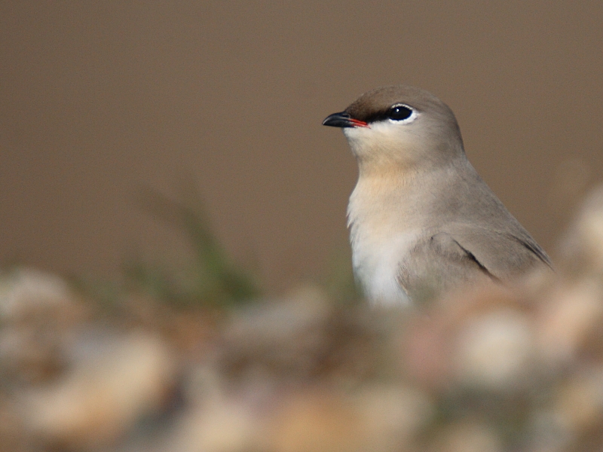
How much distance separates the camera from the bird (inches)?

Depth: 13.0 inches.

